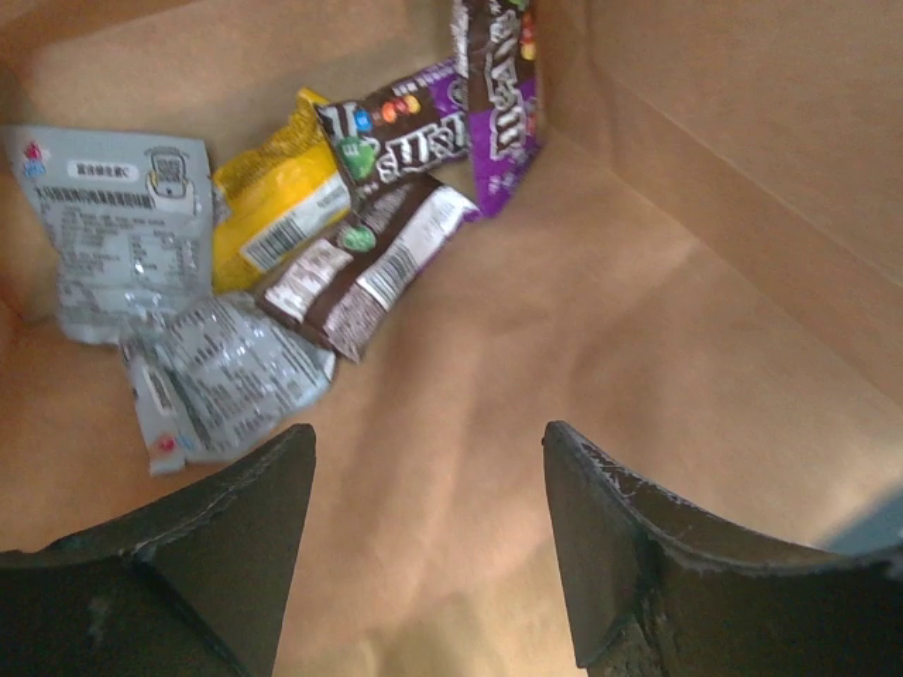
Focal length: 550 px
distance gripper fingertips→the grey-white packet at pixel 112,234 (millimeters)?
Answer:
201 mm.
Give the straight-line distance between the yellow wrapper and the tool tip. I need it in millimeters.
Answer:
165 mm.
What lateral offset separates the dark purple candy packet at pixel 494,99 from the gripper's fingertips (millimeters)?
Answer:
25 mm to the right.
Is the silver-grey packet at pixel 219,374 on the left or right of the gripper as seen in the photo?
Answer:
Left.
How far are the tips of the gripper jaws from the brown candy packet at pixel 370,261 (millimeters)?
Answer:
128 mm.
